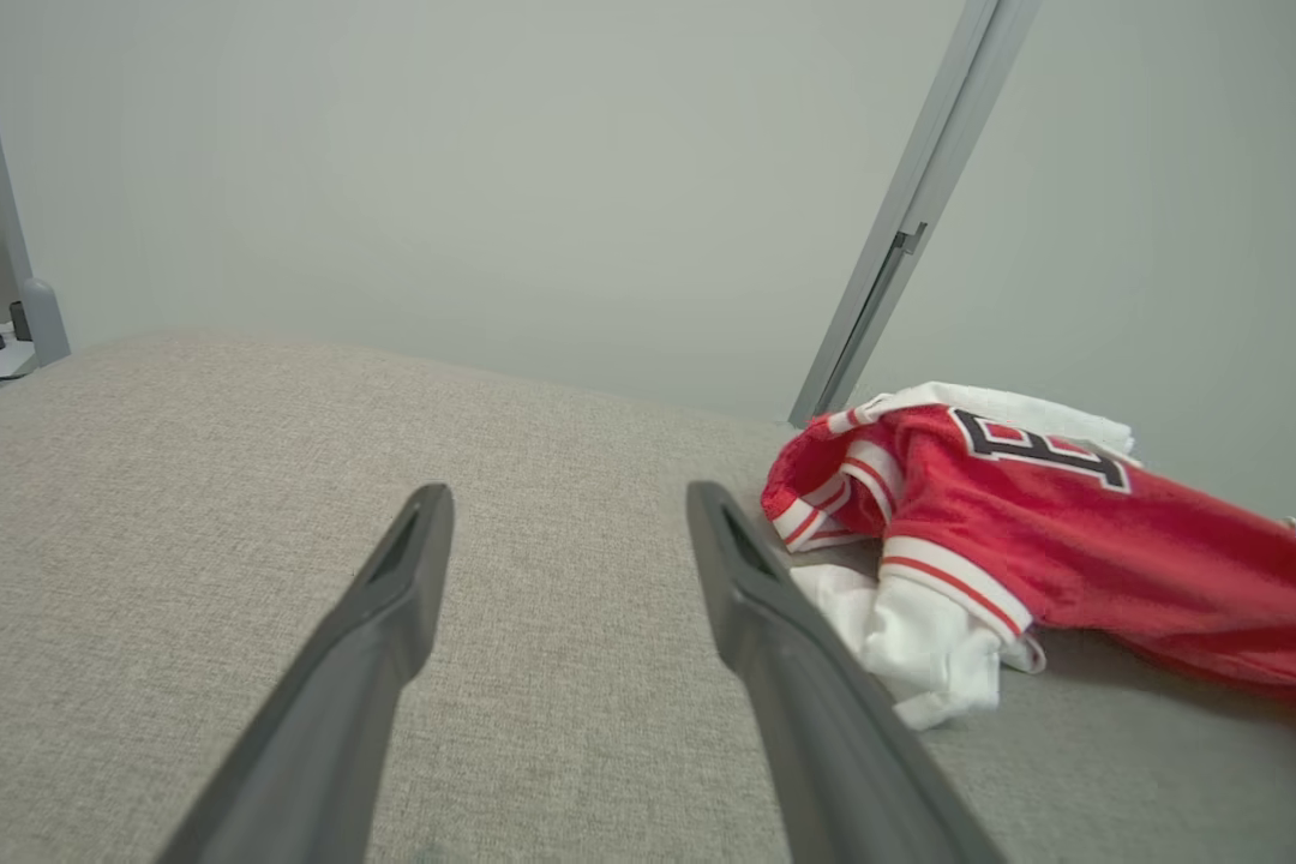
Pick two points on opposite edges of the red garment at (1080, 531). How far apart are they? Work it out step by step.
Real size ~ 7.1 cm
Opposite edges: (1050, 625), (1105, 455)
Size in the image = sqrt((1105 - 1050)**2 + (625 - 455)**2) = 179 px
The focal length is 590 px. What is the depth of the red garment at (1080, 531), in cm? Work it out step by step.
Depth = focal length * real size / size in the image = 590 * 7.1 / 179 = 23.4 cm
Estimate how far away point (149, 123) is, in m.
0.62
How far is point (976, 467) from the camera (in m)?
0.23
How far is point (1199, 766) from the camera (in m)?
0.23
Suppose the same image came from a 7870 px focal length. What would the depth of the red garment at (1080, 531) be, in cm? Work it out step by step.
Depth = focal length * real size / size in the image = 7870 * 7.1 / 179 = 312.2 cm
